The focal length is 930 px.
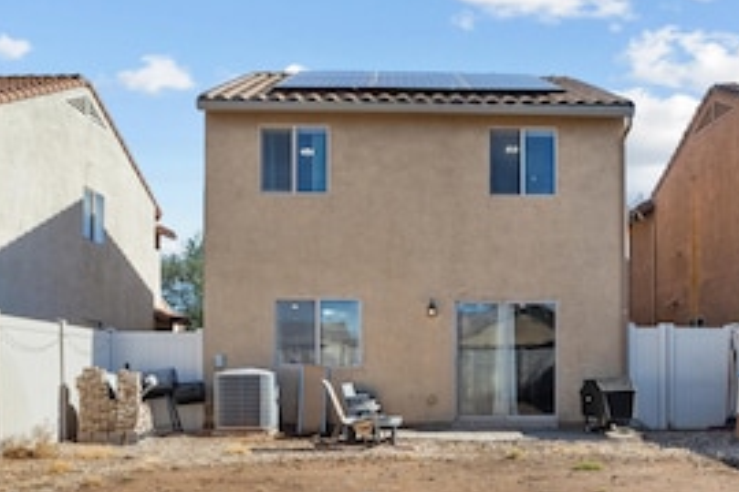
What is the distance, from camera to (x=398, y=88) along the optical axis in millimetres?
17749

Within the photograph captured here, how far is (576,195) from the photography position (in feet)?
56.6

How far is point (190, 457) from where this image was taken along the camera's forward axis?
42.6 ft

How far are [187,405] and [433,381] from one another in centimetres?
480

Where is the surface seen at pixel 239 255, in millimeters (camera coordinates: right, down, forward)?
(-2327, 203, 17143)

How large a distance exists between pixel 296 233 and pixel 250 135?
6.53 feet

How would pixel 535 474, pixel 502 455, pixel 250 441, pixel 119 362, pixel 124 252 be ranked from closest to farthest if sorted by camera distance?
pixel 535 474
pixel 502 455
pixel 250 441
pixel 119 362
pixel 124 252

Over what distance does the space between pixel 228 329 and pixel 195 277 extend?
31.3 m

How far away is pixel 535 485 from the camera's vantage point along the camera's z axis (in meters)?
9.85

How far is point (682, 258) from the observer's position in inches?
1036

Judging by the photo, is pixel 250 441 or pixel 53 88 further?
pixel 53 88

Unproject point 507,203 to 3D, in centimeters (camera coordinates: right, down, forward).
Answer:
(257, -77, 1726)

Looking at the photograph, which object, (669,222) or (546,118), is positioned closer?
(546,118)

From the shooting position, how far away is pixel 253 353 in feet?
55.6

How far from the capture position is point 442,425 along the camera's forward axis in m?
16.5

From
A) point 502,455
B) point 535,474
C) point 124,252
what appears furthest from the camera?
point 124,252

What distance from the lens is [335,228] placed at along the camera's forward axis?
1722 cm

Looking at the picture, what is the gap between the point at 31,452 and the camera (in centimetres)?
1339

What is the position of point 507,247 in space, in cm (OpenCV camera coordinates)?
(256, 4, 1712)

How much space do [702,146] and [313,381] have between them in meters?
13.9

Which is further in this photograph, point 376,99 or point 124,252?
point 124,252

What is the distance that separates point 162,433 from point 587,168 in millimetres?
9235

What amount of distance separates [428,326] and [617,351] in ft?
11.5
